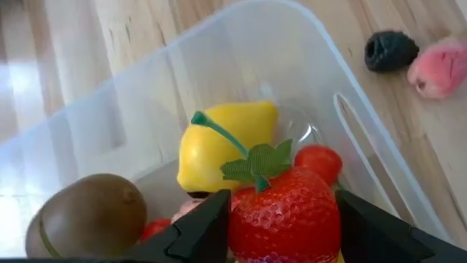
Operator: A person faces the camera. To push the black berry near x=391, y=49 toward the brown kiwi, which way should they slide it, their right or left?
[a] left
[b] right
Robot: b
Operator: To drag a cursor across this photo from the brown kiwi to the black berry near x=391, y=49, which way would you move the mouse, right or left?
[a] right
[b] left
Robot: a
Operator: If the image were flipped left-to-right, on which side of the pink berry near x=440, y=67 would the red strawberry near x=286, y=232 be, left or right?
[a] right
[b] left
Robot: a
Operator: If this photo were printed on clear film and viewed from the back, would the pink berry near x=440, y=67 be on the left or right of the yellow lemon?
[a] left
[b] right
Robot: a
